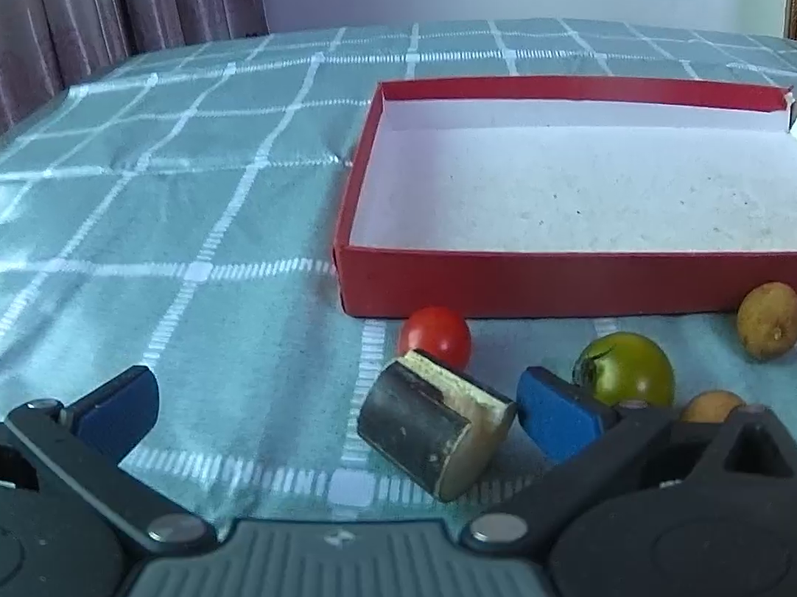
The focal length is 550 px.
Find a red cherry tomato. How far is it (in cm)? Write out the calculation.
Position in the image: (437, 331)
Endpoints: (403, 325), (471, 343)
Apparent size = sqrt((471 - 403)**2 + (343 - 325)**2) = 70 px
Physical size ~ 2.4 cm
Distance = focal length * physical size / apparent size = 550 * 2.4 / 70 = 18.9 cm
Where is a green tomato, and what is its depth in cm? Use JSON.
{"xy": [618, 368], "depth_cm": 14.2}
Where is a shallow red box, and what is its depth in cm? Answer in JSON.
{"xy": [491, 195], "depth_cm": 27.6}
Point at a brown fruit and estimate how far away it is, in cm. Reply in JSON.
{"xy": [769, 311], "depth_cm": 15.5}
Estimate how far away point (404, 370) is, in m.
0.149
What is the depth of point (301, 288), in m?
0.232
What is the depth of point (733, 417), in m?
0.079
